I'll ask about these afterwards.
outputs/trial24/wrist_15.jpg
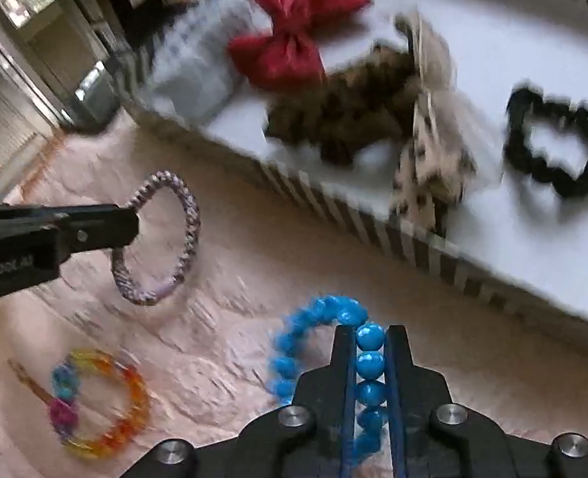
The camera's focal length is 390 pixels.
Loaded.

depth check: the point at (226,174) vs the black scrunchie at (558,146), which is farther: The point at (226,174)
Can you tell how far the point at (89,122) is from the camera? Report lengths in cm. 27.4 centimeters
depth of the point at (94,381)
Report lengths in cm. 18.2 centimeters
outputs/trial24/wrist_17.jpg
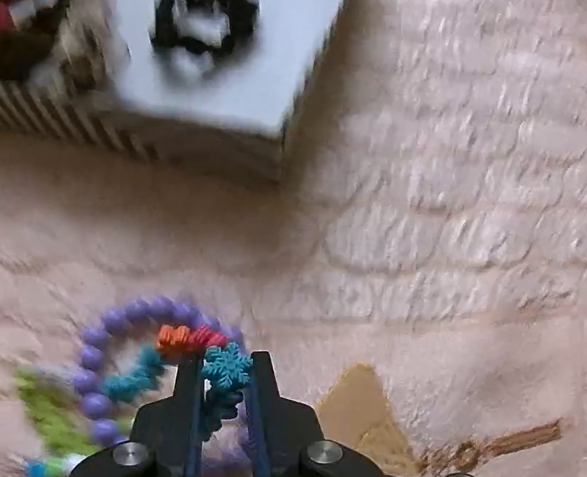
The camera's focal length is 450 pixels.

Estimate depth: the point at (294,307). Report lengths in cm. 15.7 centimeters
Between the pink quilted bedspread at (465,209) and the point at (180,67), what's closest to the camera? The pink quilted bedspread at (465,209)
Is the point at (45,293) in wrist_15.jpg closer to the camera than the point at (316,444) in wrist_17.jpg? Nope
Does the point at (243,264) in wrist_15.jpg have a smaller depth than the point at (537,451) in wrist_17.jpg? Nope
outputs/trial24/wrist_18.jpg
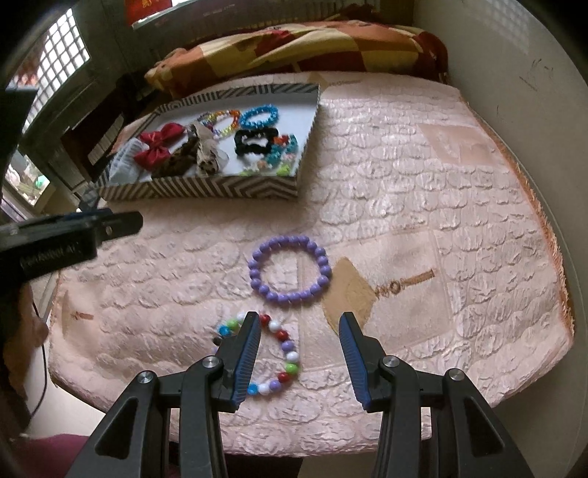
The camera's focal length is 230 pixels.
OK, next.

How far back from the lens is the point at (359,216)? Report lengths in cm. 20.5 centimeters
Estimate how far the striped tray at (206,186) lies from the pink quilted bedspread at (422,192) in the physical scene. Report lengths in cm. 23.0 centimeters
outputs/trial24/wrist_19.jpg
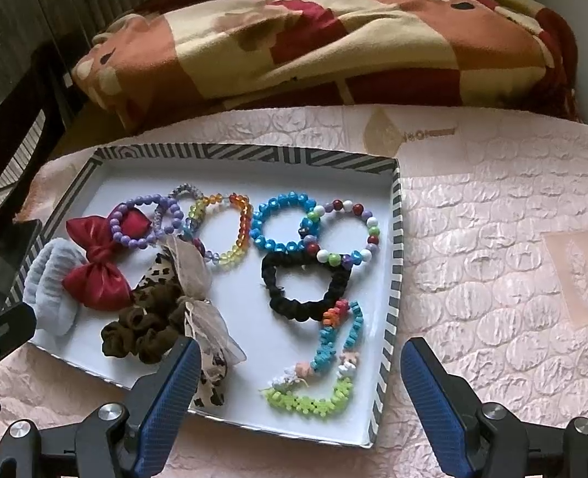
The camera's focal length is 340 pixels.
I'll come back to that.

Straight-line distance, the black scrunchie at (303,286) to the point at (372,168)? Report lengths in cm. 12.0 centimeters
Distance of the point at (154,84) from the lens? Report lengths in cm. 31.9 centimeters
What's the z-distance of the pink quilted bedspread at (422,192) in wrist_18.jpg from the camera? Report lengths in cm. 21.4 centimeters
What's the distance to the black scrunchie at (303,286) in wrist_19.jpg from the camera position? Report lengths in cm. 25.1 centimeters
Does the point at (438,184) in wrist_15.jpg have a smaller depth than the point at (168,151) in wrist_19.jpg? Yep
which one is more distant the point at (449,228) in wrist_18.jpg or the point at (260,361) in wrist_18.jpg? The point at (449,228) in wrist_18.jpg
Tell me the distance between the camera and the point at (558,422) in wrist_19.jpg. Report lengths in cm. 16.5 centimeters
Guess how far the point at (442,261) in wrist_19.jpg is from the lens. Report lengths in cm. 25.5 centimeters
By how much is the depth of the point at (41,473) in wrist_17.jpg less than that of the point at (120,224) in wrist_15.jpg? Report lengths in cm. 5.9 centimeters
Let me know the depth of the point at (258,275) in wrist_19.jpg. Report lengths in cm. 26.1 centimeters
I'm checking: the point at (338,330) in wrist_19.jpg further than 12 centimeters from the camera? Yep
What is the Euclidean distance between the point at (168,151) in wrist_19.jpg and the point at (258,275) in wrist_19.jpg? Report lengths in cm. 16.7 centimeters
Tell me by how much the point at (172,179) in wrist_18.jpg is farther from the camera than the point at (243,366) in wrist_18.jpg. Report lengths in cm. 12.2 centimeters
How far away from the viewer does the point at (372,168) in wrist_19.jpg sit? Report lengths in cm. 28.6 centimeters
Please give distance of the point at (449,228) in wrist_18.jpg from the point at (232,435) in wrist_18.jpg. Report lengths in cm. 27.4 centimeters
